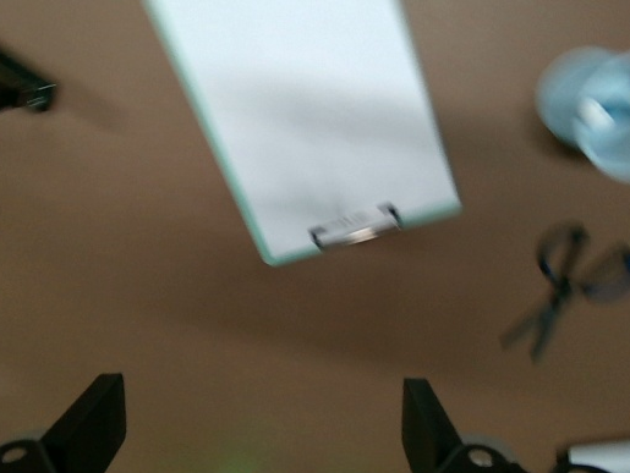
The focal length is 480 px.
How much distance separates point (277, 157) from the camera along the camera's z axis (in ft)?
1.628

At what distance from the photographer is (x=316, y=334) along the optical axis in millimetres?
576

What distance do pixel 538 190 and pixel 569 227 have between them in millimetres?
53

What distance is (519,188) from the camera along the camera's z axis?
0.483 metres

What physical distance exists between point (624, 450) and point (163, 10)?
2.323ft

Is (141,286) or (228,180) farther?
(141,286)

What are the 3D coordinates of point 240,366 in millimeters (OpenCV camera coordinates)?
(-96, 165, 607)

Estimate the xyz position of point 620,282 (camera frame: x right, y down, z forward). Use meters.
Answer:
(0.322, 0.049, 0.508)

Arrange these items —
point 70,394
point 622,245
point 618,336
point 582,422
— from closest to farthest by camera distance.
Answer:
point 622,245, point 618,336, point 582,422, point 70,394

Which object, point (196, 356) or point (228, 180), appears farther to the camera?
point (196, 356)

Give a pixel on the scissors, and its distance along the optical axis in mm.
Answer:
(563, 287), 517 mm

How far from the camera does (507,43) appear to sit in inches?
17.08

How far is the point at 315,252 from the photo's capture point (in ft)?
1.749

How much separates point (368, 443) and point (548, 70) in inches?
19.20

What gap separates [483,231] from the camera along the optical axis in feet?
1.656

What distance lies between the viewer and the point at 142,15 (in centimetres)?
45.7

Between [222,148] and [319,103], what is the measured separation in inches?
4.54

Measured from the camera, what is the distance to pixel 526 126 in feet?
1.508
